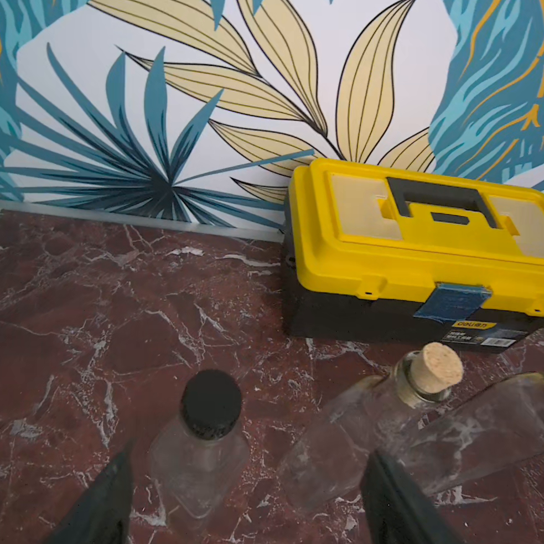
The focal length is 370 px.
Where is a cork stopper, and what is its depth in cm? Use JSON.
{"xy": [436, 369], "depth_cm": 19.9}
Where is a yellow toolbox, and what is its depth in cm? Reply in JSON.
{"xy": [418, 257], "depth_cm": 38.9}
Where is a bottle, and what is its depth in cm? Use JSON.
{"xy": [366, 420], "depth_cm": 24.8}
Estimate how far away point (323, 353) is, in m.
0.51
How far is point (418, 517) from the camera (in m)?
0.07
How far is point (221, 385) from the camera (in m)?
0.18
